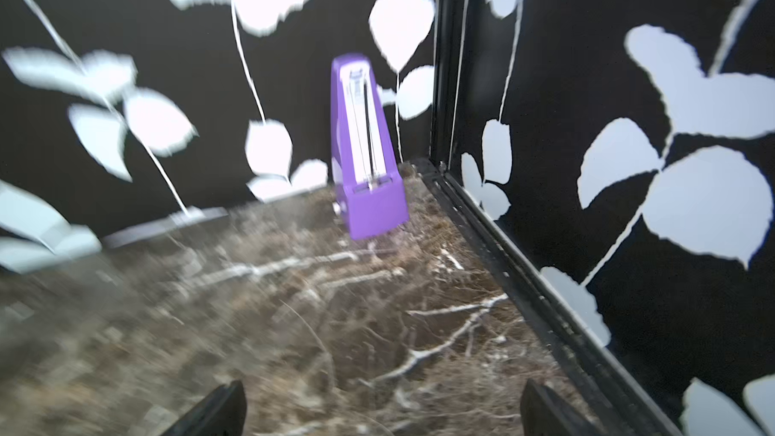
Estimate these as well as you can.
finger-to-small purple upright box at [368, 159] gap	28 cm.
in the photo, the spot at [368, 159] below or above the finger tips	Above.
